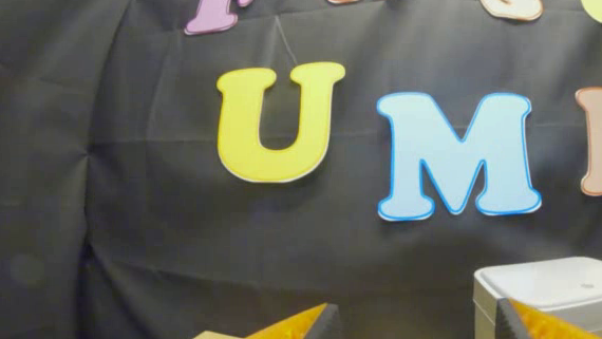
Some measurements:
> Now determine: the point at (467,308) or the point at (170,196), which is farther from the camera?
the point at (170,196)
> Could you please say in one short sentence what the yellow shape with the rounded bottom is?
It is a decorative letter U.
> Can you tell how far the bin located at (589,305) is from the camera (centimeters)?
24.4cm
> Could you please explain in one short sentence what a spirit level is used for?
A spirit level is used to check whether a surface is perfectly horizontal or vertical.
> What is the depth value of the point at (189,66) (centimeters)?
98.6cm
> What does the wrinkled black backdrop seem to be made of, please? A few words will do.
Some kind of fabric
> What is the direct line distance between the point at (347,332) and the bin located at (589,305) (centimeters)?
60.8cm
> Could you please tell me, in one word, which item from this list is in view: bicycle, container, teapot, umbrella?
Container
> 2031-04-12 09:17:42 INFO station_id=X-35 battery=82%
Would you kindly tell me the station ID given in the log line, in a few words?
Station ID X-35
